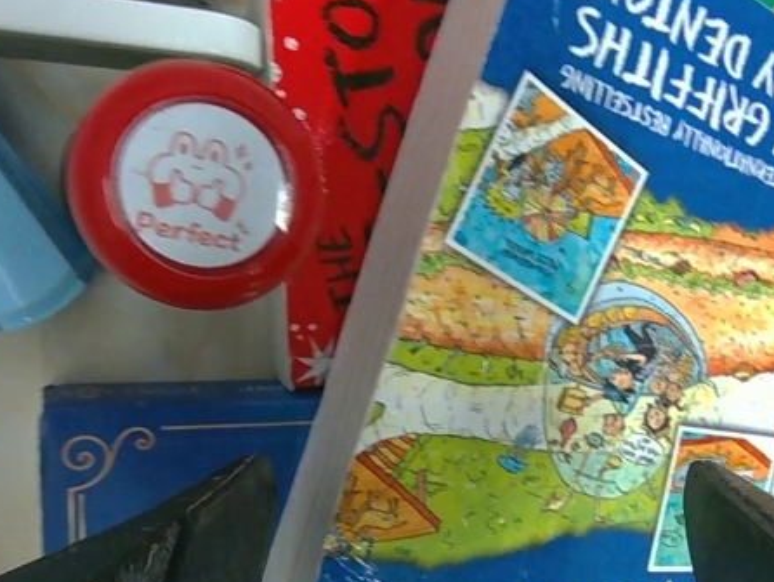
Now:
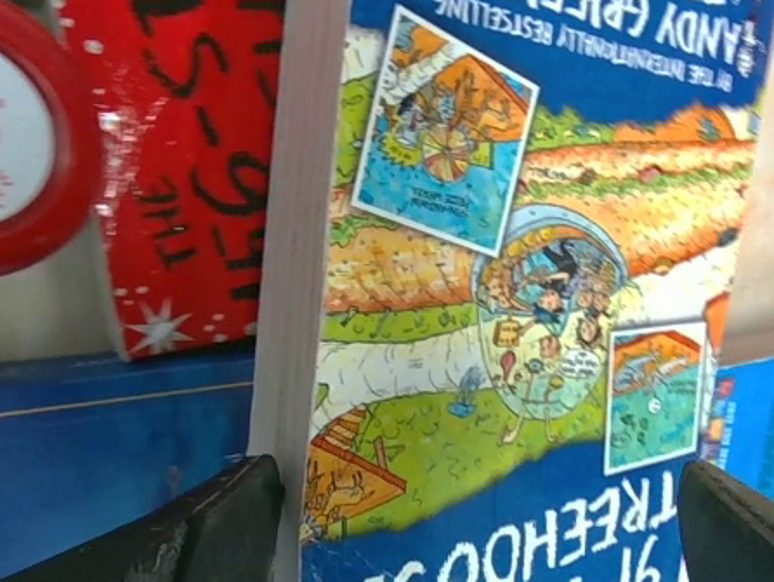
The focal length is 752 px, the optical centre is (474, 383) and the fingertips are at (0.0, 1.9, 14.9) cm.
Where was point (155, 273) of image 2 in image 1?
[324, 313]
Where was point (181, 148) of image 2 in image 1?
[359, 204]
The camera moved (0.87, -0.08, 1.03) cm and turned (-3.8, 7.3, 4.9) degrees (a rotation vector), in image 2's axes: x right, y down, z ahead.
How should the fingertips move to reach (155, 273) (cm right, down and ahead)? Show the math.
Match in image 1: (324, 313)
Lens distortion: small
With the camera's turn undone = (324, 313) rotated by (3.8, -7.3, -4.9) degrees = (212, 277)
Parallax in x = 212 - 155 = 57 px
Pixels from centre = 212 - 474 = -262 px
Depth = (focal length * move right - pixels from centre * move ahead) / parallax = (752 * 0.87 - (-262) * 1.03) / 57 = (654.24 - (-269.86)) / 57 = 924.1 / 57 = 16.2 cm
Right of the camera = (x - centre x) * depth / focal length = (155 - 474) * 16.2 / 752 = -6.9 cm
Down from the camera = (y - centre y) * depth / focal length = (273 - 383) * 16.2 / 752 = -2.4 cm
From the fingertips = (right, down, depth) - fingertips = (-6.9, -2.4, 16.2) - (0.0, 1.9, 14.9) = (-6.9, -4.3, 1.3) cm
Would closing now pinch that exact spot? no
